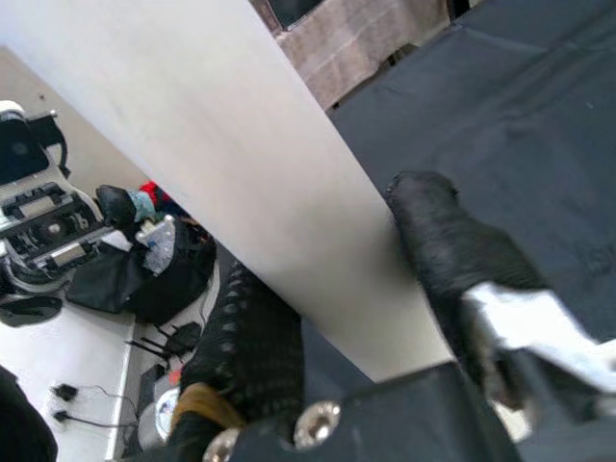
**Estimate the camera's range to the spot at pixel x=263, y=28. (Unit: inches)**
2 inches

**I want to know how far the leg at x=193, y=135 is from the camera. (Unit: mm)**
59 millimeters

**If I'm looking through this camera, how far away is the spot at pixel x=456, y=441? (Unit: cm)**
4 centimeters

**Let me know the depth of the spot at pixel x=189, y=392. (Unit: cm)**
6 centimeters

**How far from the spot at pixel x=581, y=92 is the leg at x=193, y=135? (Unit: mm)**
529 millimeters

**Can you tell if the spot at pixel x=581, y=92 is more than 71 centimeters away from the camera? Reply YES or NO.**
NO

